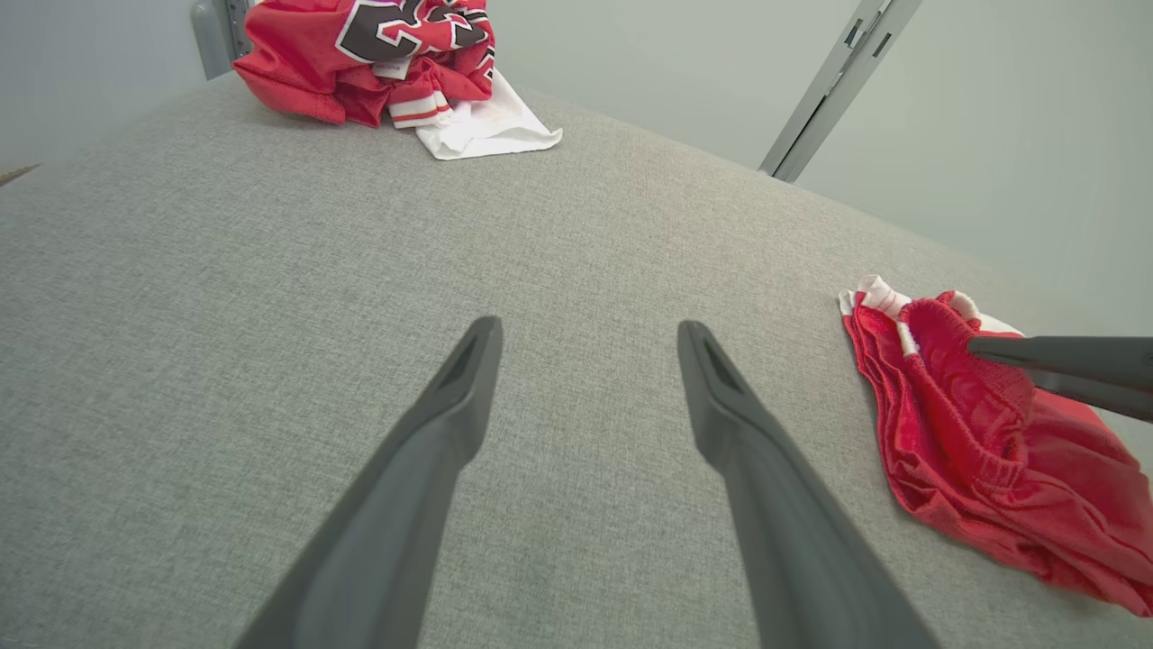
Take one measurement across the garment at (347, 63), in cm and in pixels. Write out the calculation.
True size ≈ 16.6 cm
Opposite edges: (234, 63), (493, 63)
Apparent size = 493 - 234 = 259 px
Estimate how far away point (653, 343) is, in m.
0.236
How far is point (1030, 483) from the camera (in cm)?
19.6
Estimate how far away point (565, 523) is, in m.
0.173
